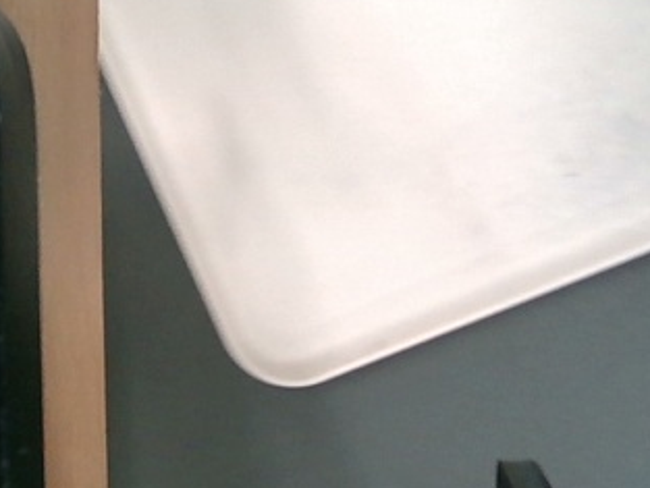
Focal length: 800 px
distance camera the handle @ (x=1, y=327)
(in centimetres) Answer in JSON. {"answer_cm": 11.8}
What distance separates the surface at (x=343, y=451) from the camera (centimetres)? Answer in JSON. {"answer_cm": 40.0}
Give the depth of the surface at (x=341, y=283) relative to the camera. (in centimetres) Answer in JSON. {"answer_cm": 39.0}
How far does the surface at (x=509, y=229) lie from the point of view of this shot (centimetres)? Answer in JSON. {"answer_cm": 37.3}
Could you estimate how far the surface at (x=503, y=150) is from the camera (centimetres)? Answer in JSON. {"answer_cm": 36.9}
